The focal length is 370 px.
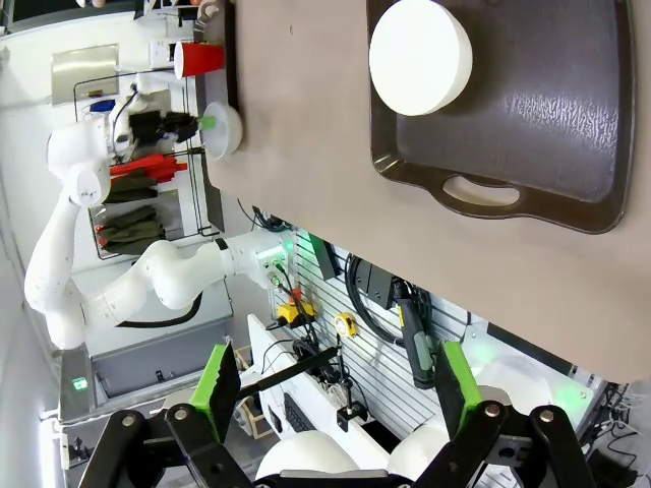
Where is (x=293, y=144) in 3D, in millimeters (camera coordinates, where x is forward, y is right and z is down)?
(619, -65, -185)

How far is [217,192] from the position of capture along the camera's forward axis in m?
4.522

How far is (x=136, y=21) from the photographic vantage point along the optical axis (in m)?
3.004

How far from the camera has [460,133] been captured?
33.9 centimetres

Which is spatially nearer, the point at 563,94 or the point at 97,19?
the point at 563,94

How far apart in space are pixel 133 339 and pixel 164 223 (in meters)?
1.817

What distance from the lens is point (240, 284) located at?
452.7 centimetres

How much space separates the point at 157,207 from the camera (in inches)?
167.67

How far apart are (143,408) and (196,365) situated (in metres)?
1.253

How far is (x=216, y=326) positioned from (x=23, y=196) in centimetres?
334.9

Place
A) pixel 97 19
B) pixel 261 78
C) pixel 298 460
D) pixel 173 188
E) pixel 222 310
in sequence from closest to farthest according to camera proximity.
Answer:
pixel 298 460 → pixel 261 78 → pixel 97 19 → pixel 173 188 → pixel 222 310

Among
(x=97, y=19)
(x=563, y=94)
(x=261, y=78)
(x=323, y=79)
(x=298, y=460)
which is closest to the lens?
(x=563, y=94)

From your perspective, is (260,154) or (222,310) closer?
(260,154)

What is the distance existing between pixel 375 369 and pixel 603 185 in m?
0.721

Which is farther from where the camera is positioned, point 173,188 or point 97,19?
point 173,188

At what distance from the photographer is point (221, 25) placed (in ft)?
2.483

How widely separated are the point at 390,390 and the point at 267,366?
2.013 feet

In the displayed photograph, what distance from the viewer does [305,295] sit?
3.471ft

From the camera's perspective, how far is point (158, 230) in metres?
4.233

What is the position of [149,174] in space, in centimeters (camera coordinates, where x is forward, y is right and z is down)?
(383.6, -209.0, -89.1)

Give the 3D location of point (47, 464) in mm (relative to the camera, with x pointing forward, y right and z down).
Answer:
(2509, -2921, 2188)

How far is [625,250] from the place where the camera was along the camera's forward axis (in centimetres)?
22.8

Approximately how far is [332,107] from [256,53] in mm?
279
